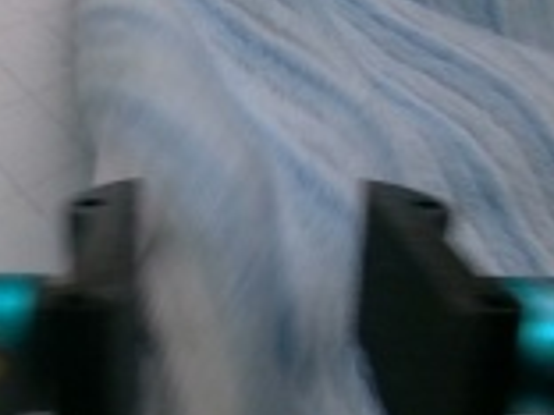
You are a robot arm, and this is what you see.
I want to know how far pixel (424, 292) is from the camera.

Around 86 millimeters.

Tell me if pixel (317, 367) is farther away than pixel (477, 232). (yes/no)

No.

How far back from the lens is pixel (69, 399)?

Around 74 millimeters.

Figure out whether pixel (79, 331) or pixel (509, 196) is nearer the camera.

Pixel (79, 331).

